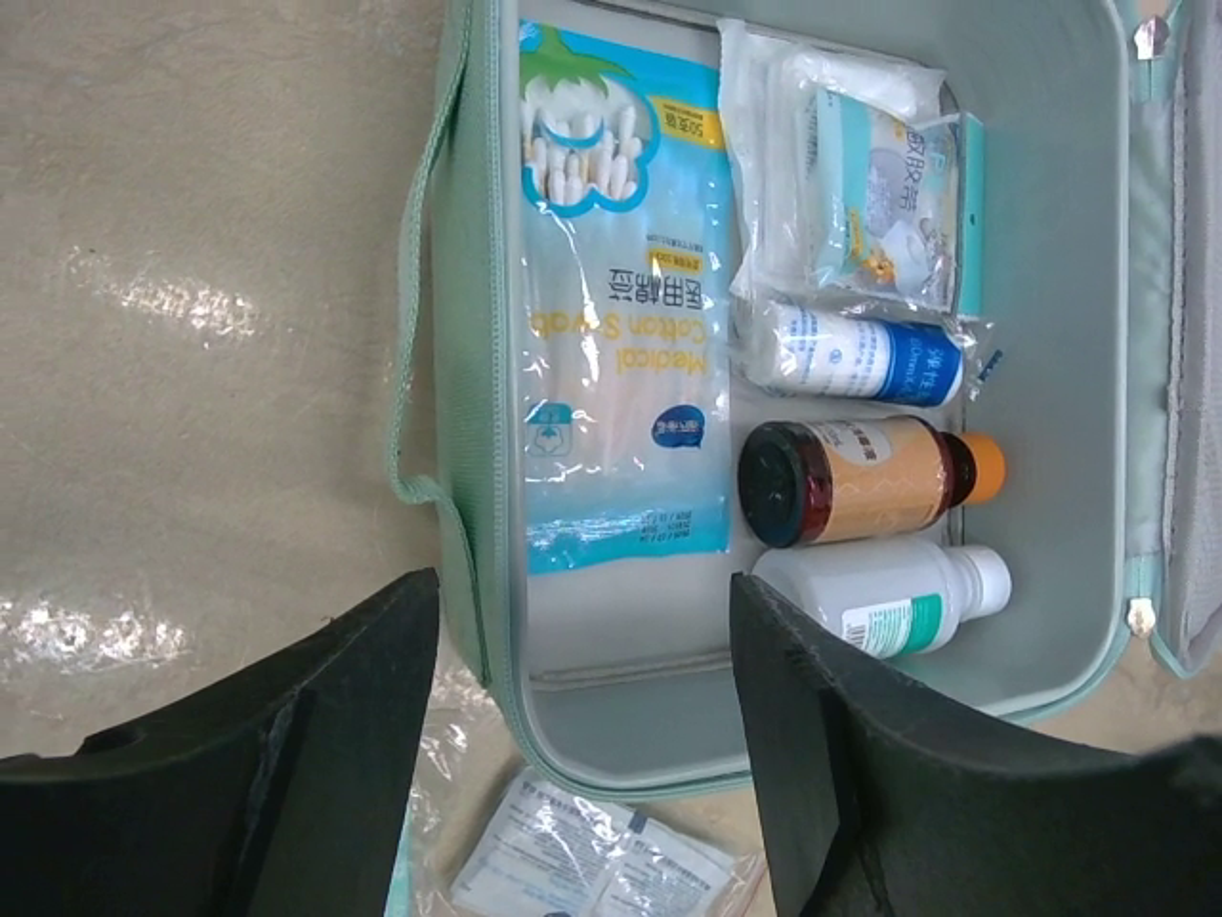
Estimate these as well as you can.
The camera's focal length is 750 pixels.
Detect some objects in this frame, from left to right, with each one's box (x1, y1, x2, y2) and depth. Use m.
white packet: [451, 768, 745, 917]; 0.253 m
blue cotton swab package: [516, 21, 735, 575]; 0.243 m
white packet: [718, 19, 945, 298]; 0.262 m
clear plastic bag: [735, 294, 995, 407]; 0.264 m
brown bottle: [737, 416, 1004, 548]; 0.246 m
white plastic bottle: [754, 537, 1012, 659]; 0.255 m

